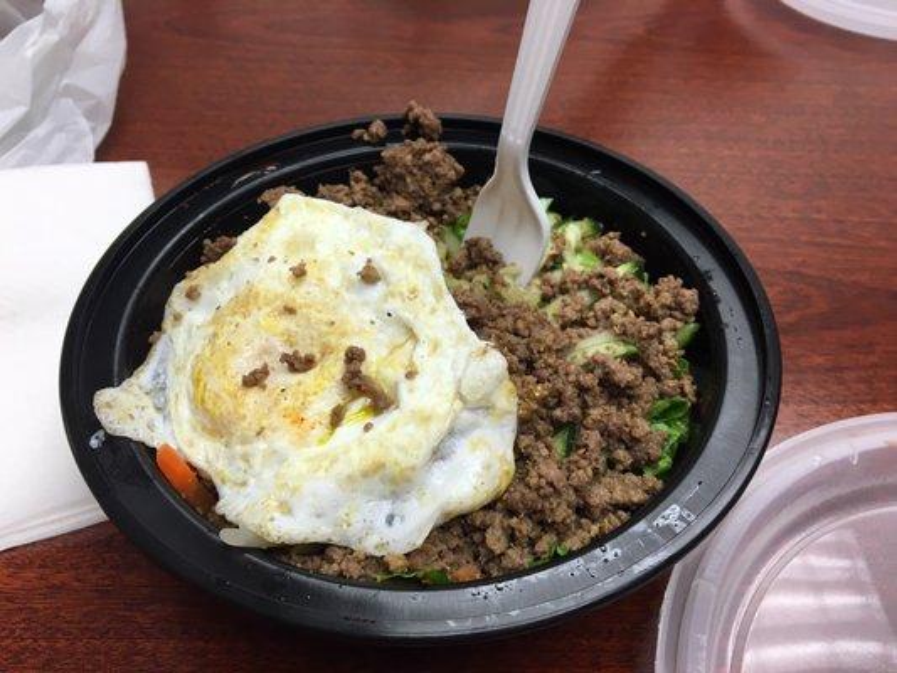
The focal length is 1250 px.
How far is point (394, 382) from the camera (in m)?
0.38
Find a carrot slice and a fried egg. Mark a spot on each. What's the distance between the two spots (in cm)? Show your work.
Carrot slice: at (184, 478), depth: about 37.7 cm
Fried egg: at (313, 409), depth: about 37.5 cm
Offset across the image: about 4.5 cm
Depth offset = 37.7 - 37.5 = 0.2 cm
Total distance = sqrt(offset across the image^2 + depth offset^2) = sqrt(4.5^2 + 0.2^2) = 4.5 cm
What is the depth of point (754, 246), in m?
0.50
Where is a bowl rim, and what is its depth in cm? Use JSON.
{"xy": [478, 628], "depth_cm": 33.5}
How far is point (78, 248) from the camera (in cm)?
47.2
